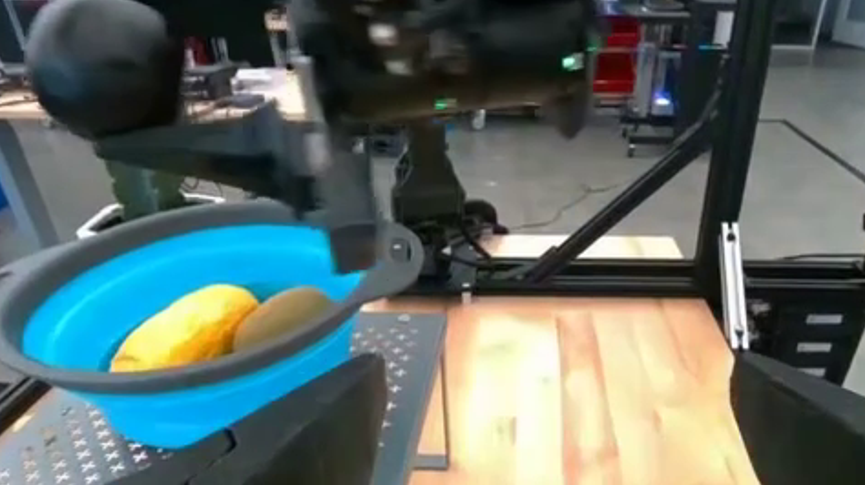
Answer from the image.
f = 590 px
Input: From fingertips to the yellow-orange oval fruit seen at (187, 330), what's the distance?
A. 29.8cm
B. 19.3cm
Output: A.
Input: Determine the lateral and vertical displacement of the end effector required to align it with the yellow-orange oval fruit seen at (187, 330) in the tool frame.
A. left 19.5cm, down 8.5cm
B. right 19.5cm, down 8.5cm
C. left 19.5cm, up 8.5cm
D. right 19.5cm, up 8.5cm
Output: A.
